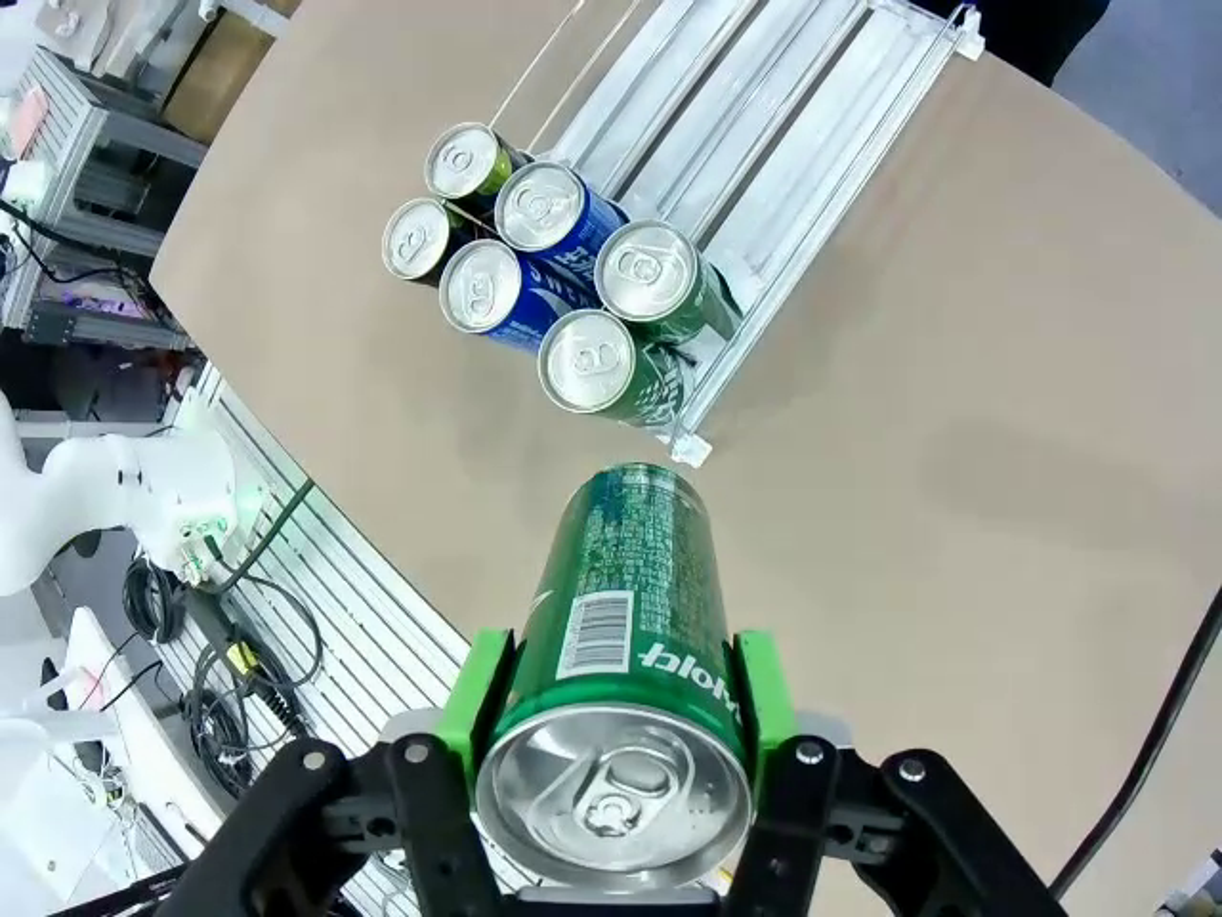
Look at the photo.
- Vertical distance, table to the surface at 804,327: 0.0 centimetres
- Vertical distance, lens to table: 45.4 centimetres
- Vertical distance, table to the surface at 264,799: 39.2 centimetres
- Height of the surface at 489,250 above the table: 14.3 centimetres
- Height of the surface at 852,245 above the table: 0.0 centimetres
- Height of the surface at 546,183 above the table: 13.9 centimetres
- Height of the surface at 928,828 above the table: 35.9 centimetres
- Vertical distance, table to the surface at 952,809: 35.6 centimetres
